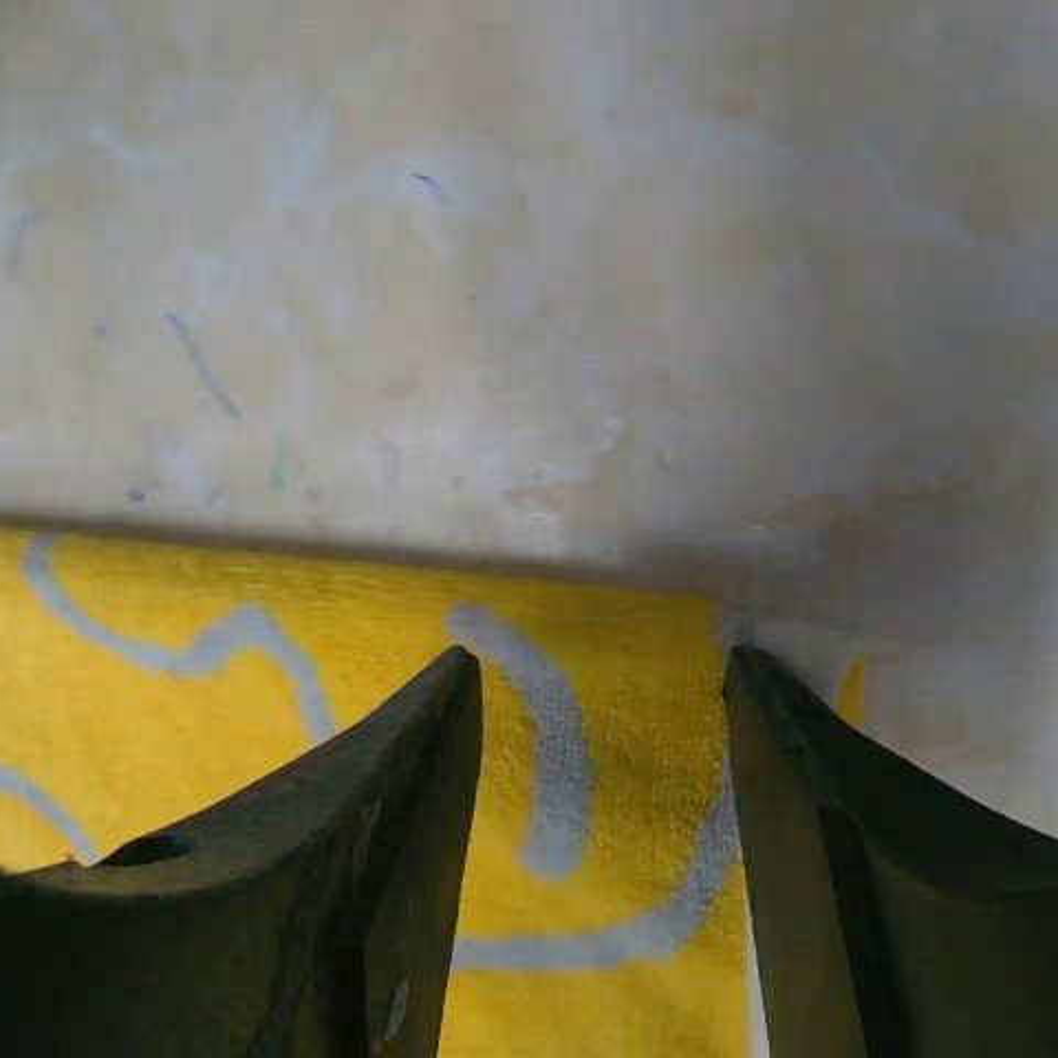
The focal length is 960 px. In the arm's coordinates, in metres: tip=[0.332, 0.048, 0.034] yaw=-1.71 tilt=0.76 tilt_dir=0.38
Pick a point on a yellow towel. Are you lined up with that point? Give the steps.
Yellow towel: at (1, 693)
Going straight down, the gripper lands at: (633, 650)
Error right in the image ≈ -0.175 m
Error up in the image ≈ -0.040 m
Image right, in the arm's axes = (cos(yaw), sin(yaw)) = (cos(-1.71), sin(-1.71)) = (-0.139, -0.990)
Image up, in the arm's axes = (-sin(yaw), cos(yaw)) = (0.990, -0.139)
Move = error right · image right + error up · image up = -0.175 · (-0.139, -0.990) + (-0.040) · (0.990, -0.139) = (-0.015, 0.179) m
Goal = tip + move = (0.332, 0.048) + (-0.015, 0.179) = (0.317, 0.227) m
Distance to move = √((-0.015)² + 0.179²) = 0.180 m
Lined up (within 0.02 m)? 0.180 ≥ 0.02, so no
